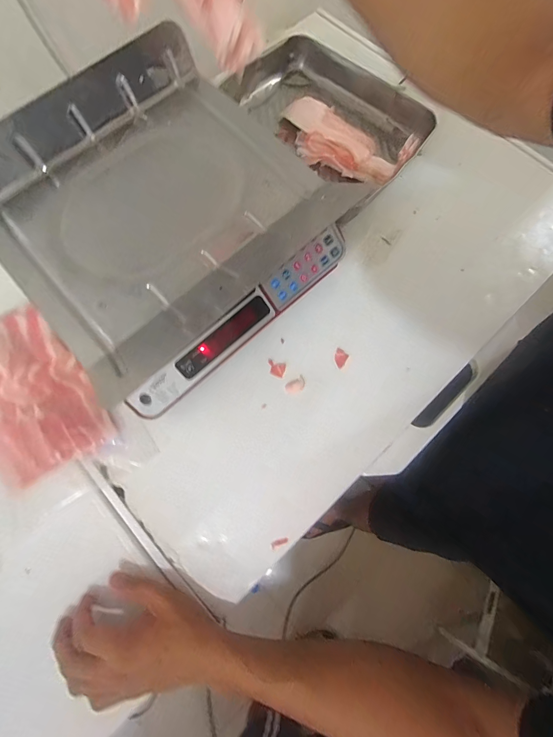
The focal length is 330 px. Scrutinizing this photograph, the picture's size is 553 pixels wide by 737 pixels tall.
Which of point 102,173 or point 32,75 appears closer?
point 102,173

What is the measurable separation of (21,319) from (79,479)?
229mm

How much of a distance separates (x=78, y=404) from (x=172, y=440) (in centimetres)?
12.6

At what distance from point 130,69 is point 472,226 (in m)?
0.51

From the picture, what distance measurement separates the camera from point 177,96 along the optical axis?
0.44m

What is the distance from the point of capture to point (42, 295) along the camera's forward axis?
1.177ft

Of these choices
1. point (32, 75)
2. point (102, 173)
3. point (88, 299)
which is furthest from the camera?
point (32, 75)

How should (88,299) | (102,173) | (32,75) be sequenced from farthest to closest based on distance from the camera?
(32,75) → (102,173) → (88,299)

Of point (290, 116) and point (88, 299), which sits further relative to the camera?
point (290, 116)

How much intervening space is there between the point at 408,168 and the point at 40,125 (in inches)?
19.88

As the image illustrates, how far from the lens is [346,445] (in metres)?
0.44

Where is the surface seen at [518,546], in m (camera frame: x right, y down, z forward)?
(0.274, 0.202, 0.375)

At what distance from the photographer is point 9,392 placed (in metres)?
0.41

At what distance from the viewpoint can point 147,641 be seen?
32.7 cm

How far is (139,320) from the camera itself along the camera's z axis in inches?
14.05

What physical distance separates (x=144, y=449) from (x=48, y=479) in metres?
0.12

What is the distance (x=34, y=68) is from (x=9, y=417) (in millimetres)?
482

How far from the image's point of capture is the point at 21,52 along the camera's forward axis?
44.7cm

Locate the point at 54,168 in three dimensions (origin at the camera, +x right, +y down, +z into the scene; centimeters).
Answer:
(-27.2, -24.6, 40.7)

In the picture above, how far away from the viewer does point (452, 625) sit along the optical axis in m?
1.19

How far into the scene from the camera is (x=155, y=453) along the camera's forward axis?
16.33 inches

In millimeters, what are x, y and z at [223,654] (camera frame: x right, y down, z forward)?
(-54, 291, 338)
